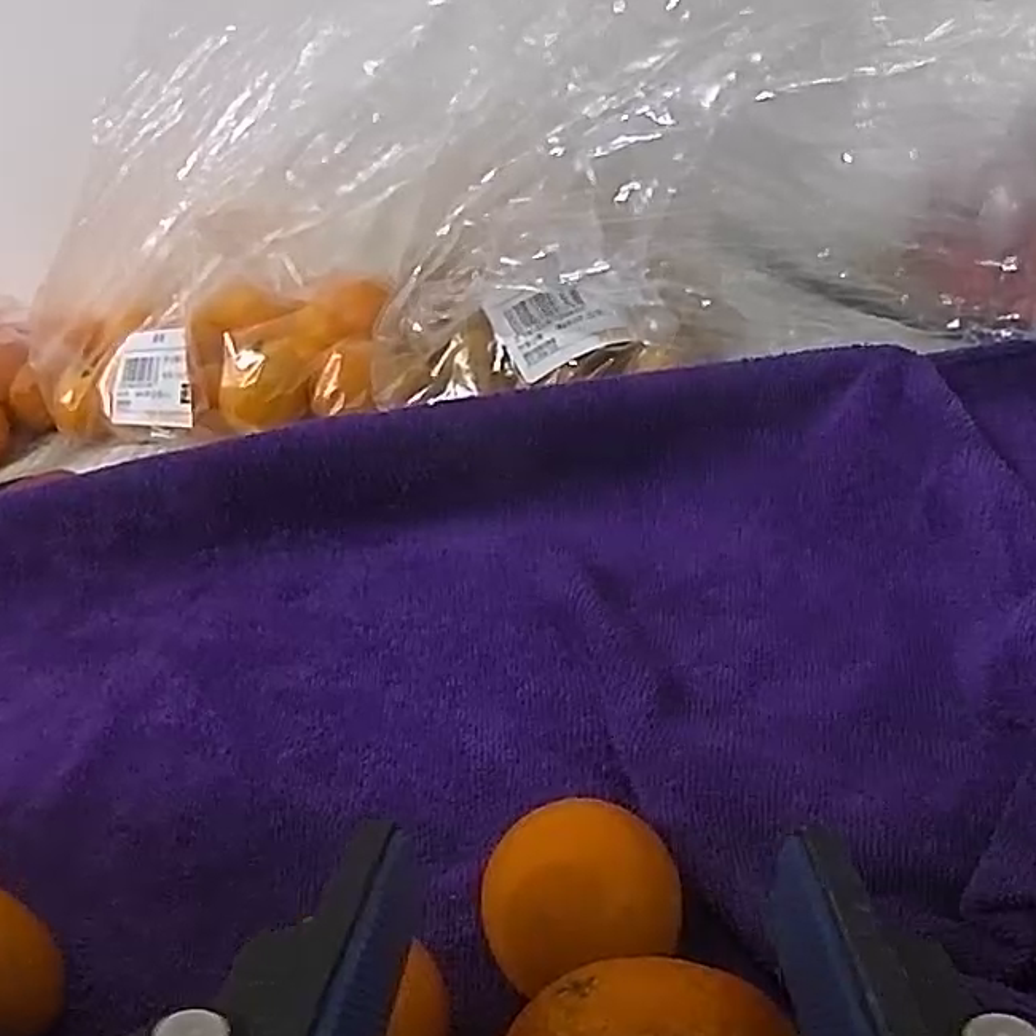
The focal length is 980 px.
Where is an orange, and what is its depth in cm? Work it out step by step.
Position in the image: (580, 883)
Opposite edges: (482, 917), (671, 859)
Span in the image = √((671 - 482)² + (917 - 859)²) = 198 px
Actual span ≈ 3.0 cm
Distance from the camera = focal length · actual span / span in the image = 980 · 3.0 / 198 = 14.8 cm
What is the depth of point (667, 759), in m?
0.182
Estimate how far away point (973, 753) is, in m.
0.167
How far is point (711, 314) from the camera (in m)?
0.280
